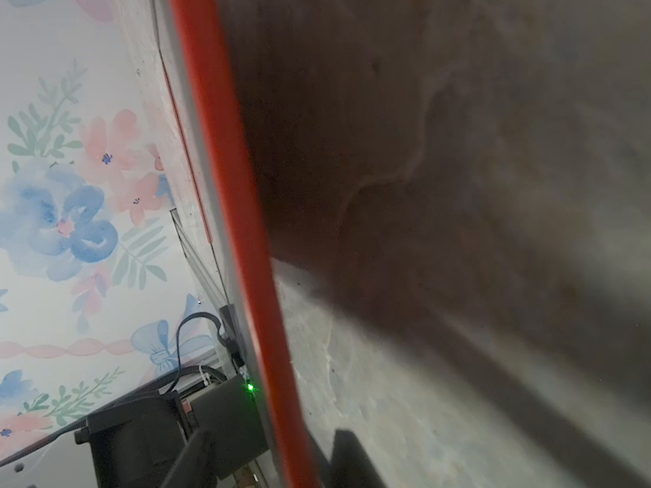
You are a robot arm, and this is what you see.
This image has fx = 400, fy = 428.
the spot at (113, 388) observed depth (centimetres): 65.9
range offset the spot at (52, 263) behind the spot at (92, 464) (centimetres): 24.8
line length the spot at (52, 263) to the spot at (92, 464) (centimetres): 35.3
camera depth of the spot at (581, 443) (centimetres): 8.2
the spot at (592, 447)/the spot at (72, 470) closer to camera: spot at (592, 447)
viewer distance to the spot at (133, 124) (centimetres): 50.6
spatial distance the spot at (592, 447) to the spot at (113, 388) (centimetres): 74.1
